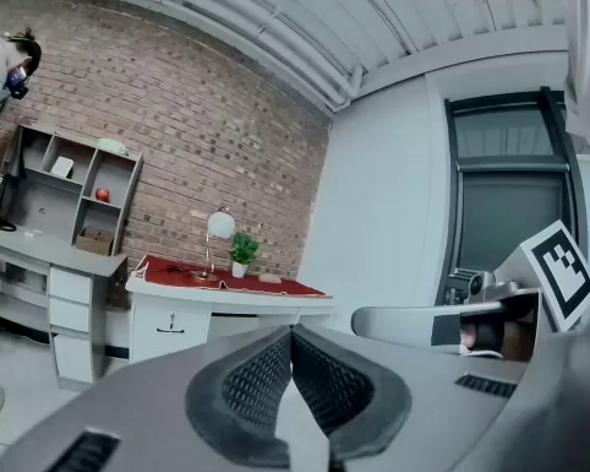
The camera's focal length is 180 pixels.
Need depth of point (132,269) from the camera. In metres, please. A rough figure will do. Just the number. 0.93
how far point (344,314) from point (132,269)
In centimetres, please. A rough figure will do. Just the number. 148
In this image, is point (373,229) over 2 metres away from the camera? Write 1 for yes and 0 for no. 0
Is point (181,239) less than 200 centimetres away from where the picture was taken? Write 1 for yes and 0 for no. 1
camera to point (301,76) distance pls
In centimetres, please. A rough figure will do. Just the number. 141
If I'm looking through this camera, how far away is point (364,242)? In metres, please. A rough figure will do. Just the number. 1.33
